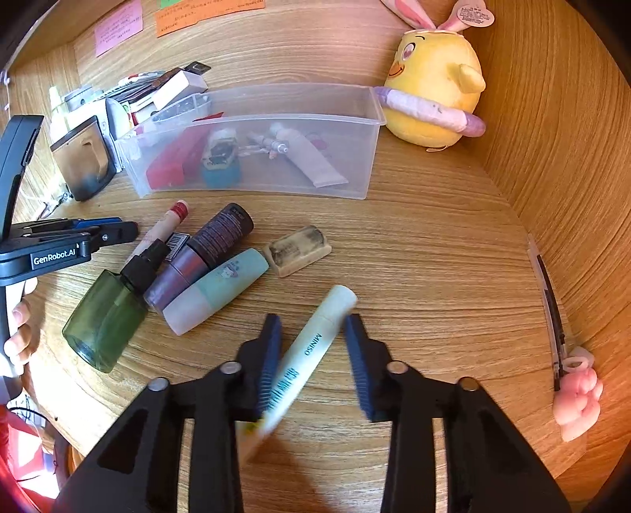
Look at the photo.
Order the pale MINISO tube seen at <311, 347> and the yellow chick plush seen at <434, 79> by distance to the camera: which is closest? The pale MINISO tube.
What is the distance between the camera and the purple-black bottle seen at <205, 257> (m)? 0.140 m.
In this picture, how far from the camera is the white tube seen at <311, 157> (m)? 0.175 m.
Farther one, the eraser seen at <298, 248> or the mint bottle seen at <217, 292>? The eraser.
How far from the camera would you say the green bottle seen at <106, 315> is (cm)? 9.7 cm.
